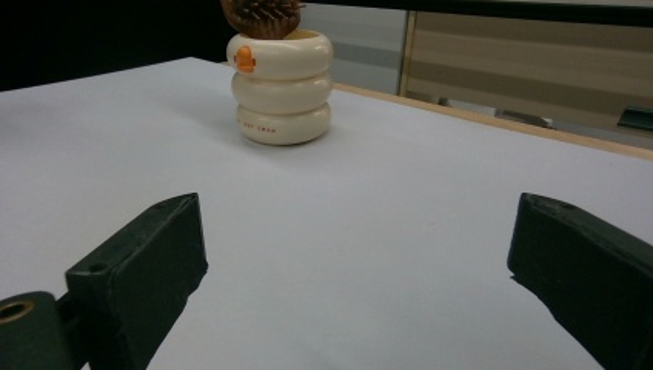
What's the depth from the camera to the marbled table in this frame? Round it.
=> I don't see the marbled table anywhere in the frame.
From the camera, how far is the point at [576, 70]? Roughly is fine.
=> Approximately 1154 mm.
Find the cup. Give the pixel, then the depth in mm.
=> [282, 85], 307 mm
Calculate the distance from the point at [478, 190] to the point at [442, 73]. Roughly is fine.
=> It's about 1304 mm.
